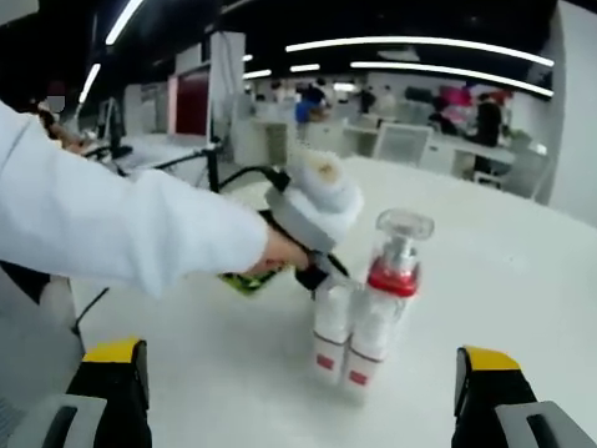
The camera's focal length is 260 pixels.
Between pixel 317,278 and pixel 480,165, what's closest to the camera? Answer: pixel 317,278
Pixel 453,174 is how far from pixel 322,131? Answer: 1.364 meters
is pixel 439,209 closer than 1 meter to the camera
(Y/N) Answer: Y
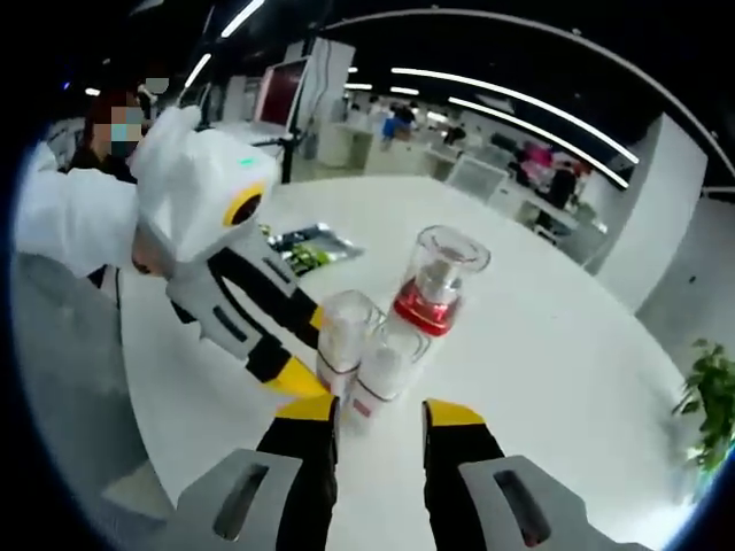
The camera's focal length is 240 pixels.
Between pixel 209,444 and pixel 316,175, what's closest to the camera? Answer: pixel 209,444
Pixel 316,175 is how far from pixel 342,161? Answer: 0.609 meters
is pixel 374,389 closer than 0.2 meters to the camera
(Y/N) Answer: Y
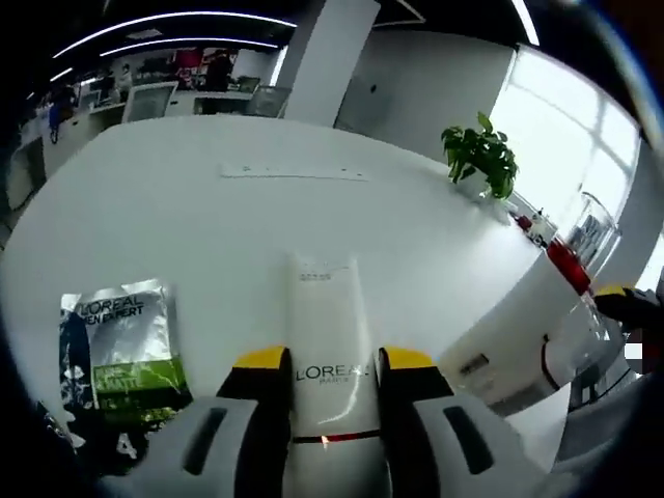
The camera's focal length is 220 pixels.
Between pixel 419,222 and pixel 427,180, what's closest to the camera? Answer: pixel 419,222
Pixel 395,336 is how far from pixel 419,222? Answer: 0.240 meters
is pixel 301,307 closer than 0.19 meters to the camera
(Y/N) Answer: Y
